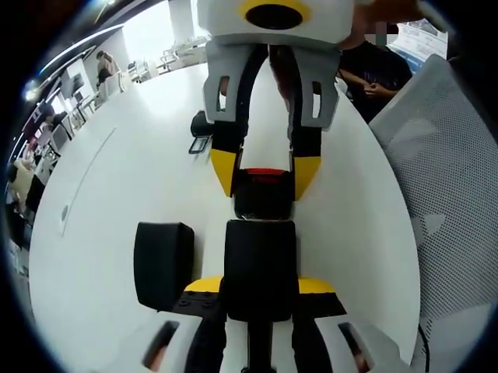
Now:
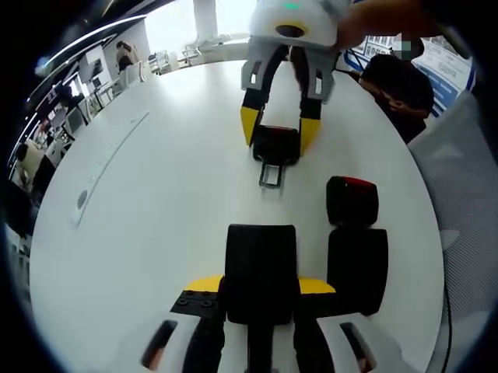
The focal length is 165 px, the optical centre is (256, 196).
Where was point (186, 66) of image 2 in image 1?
[165, 72]
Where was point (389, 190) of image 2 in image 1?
[331, 174]
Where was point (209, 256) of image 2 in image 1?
hidden
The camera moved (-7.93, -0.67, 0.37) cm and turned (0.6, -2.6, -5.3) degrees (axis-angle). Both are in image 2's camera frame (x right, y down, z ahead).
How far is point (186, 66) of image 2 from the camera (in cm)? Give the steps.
In image 1: (165, 72)
Lens distortion: too large to triangulate
Depth by eye ~ 276.1 cm
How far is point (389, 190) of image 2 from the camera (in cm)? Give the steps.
In image 1: (331, 174)
Lens distortion: too large to triangulate
Depth by eye ~ 16.4 cm
